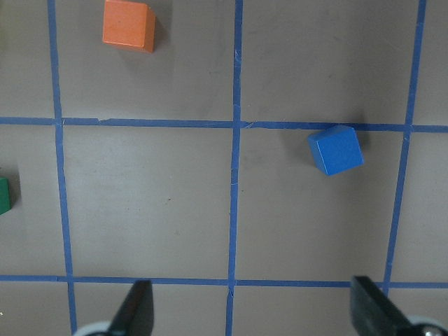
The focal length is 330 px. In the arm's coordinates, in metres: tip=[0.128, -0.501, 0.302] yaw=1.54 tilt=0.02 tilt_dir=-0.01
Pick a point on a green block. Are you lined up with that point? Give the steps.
Green block: pixel (5, 203)
Going straight down, the gripper lands at: (234, 179)
Error right in the image ~ -0.327 m
Error up in the image ~ -0.024 m
Image right, in the arm's axes = (cos(yaw), sin(yaw)) = (cos(1.54), sin(1.54)) = (0.031, 1.000)
Image up, in the arm's axes = (-sin(yaw), cos(yaw)) = (-1.000, 0.031)
Move = error right * image right + error up * image up = -0.327 * (0.031, 1.000) + (-0.024) * (-1.000, 0.031) = (0.014, -0.328) m
New position = tip + move = (0.128, -0.501) + (0.014, -0.328) = (0.142, -0.829) m
Length of the move = sqrt(0.014**2 + (-0.328)**2) = 0.328 m
Lined up (within 0.02 m)? 0.328 >= 0.02, so no
